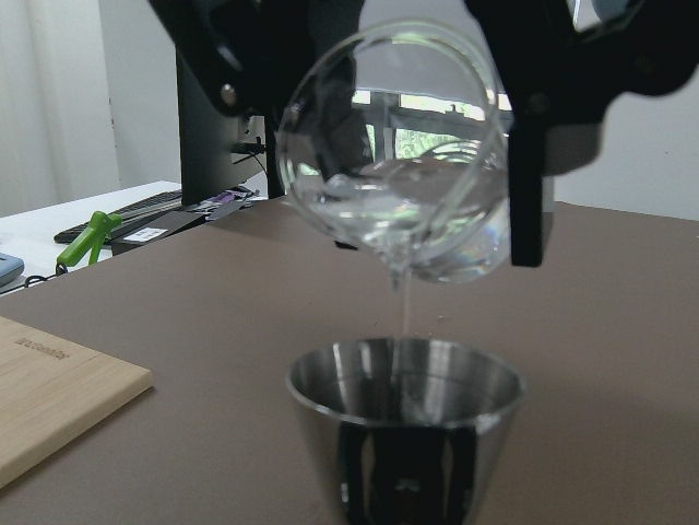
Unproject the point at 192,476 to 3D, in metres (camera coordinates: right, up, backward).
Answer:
(-0.115, -0.154, -0.370)

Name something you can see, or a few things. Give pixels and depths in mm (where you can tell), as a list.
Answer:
- clear glass cup [393,176]
- steel jigger [404,428]: 98 mm

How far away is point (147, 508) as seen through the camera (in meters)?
0.342

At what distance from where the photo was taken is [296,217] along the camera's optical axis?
40.51 inches

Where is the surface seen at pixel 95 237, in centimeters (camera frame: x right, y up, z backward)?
(-47.8, 5.2, -95.4)

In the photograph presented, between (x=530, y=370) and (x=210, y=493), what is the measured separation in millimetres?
331

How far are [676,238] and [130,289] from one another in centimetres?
97.5

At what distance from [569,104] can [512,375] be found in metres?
0.056

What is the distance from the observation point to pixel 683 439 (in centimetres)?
42.6

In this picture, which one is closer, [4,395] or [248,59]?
[248,59]

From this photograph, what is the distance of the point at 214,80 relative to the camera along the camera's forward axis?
0.126 metres

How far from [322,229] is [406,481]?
0.057 meters

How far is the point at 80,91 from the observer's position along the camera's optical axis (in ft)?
7.208

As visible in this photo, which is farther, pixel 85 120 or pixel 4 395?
pixel 85 120

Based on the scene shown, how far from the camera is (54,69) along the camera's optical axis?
7.224 ft

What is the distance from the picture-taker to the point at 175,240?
87.0 centimetres

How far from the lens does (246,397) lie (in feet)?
1.513

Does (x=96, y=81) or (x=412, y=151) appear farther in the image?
(x=96, y=81)
